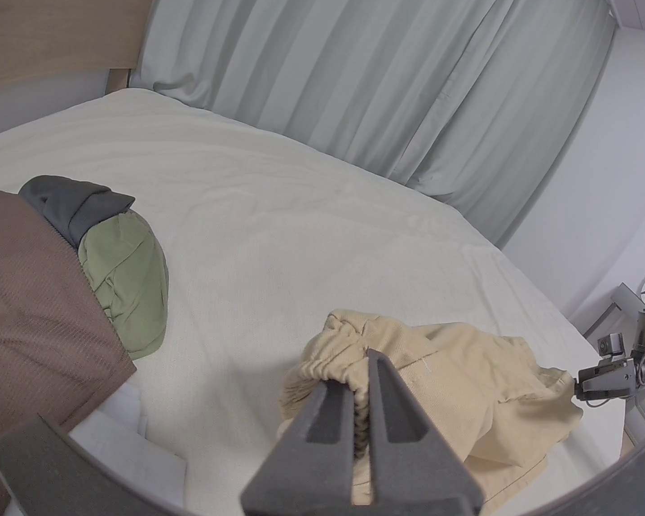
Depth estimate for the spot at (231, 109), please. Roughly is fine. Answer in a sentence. The estimated depth of the spot at (231, 109) from the camera is 0.90 metres.
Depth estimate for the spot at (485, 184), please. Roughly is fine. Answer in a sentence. The estimated depth of the spot at (485, 184) from the camera is 1.34 metres.
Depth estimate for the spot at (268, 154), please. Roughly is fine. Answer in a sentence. The estimated depth of the spot at (268, 154) from the camera is 0.68 metres.
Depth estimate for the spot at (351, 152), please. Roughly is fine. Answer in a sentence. The estimated depth of the spot at (351, 152) from the camera is 1.12 metres.
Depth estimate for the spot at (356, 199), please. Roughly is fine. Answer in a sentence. The estimated depth of the spot at (356, 199) from the camera is 0.68 metres.
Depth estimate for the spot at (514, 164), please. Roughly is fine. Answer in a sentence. The estimated depth of the spot at (514, 164) from the camera is 1.24 metres.
